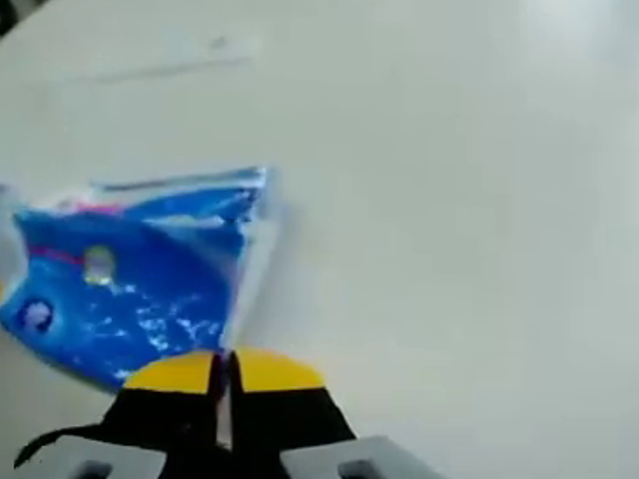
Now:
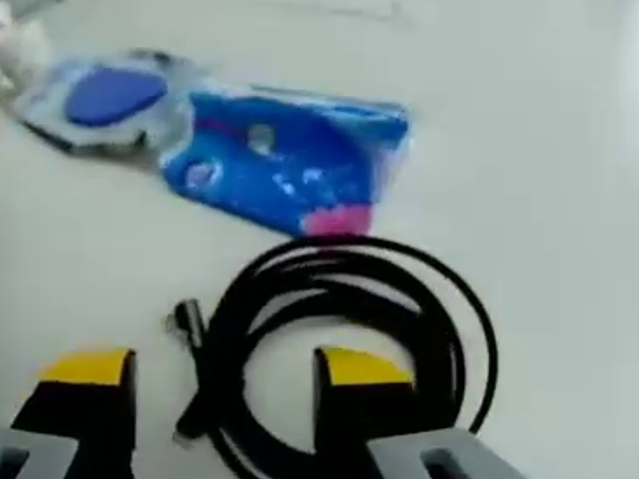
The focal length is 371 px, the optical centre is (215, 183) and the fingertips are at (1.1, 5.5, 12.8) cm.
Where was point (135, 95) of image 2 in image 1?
out of view
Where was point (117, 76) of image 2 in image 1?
out of view
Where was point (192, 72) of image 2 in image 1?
[13, 199]
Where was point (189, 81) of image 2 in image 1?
[10, 209]
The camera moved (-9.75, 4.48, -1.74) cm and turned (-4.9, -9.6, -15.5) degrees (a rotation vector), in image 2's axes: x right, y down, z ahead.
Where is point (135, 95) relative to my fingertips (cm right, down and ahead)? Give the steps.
Match in image 1: out of view, so can't triangulate
Depth by eye ~ 28.9 cm
Right of the camera ~ -6.5 cm
Down from the camera ~ -7.1 cm
Offset = (right, down, depth) - fingertips = (-6.5, -7.1, 28.9) - (1.1, 5.5, 12.8) = (-7.6, -12.6, 16.1) cm
Is that point where the fingertips would close? no
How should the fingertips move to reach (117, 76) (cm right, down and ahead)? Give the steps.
Match in image 1: out of view, so can't triangulate
Depth by eye ~ 32.4 cm
Right of the camera ~ -9.0 cm
Down from the camera ~ -9.9 cm
Offset = (right, down, depth) - fingertips = (-9.0, -9.9, 32.4) - (1.1, 5.5, 12.8) = (-10.1, -15.4, 19.6) cm
Is that point where the fingertips would close? no
